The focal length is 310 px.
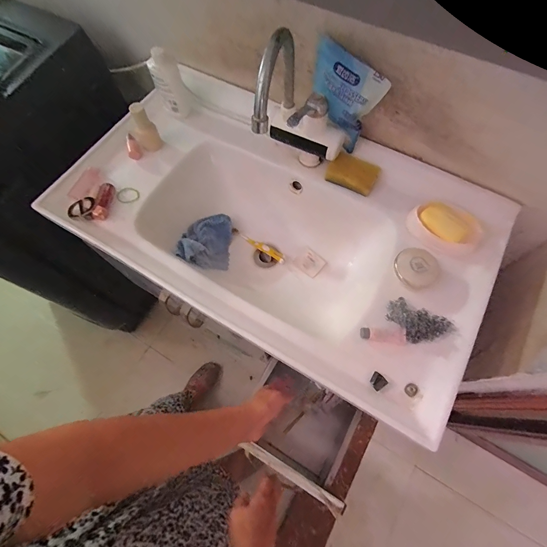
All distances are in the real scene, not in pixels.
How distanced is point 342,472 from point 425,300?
0.866m

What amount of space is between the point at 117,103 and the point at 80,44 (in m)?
0.265

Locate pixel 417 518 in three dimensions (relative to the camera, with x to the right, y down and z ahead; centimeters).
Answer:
(49.5, 83.9, 105.6)

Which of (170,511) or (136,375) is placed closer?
(170,511)

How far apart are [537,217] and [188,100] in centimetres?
77.7

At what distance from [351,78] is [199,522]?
816 mm

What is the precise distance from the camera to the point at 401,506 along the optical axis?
1.064 metres

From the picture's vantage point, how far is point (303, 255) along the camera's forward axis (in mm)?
705

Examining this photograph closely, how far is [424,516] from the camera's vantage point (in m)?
1.060

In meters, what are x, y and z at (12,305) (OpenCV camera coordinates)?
(-1.110, 0.135, 1.310)

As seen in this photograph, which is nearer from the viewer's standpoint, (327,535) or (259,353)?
(327,535)

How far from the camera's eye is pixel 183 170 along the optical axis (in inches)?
25.40

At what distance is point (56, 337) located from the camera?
4.497ft

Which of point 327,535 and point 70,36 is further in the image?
point 327,535

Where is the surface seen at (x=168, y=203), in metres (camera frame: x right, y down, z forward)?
(-0.223, -0.149, 0.655)

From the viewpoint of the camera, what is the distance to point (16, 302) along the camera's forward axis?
1312 millimetres

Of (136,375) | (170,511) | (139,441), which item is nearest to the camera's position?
(139,441)

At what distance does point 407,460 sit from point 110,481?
1.125 metres

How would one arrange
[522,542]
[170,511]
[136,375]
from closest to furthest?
1. [170,511]
2. [522,542]
3. [136,375]

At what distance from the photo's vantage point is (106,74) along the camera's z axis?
91.0 cm

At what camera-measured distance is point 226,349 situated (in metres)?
1.327

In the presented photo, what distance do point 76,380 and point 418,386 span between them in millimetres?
1472

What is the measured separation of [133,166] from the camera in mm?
654
